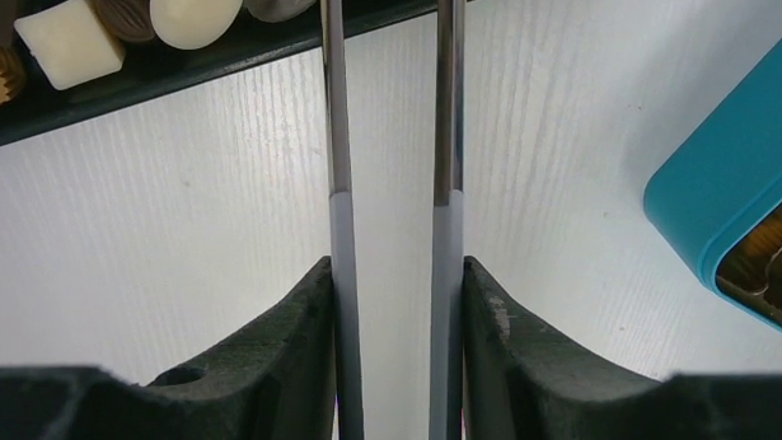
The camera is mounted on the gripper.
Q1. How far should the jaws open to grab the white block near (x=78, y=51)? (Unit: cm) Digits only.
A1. 2.7

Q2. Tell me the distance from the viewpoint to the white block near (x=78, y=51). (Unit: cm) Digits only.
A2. 19.5

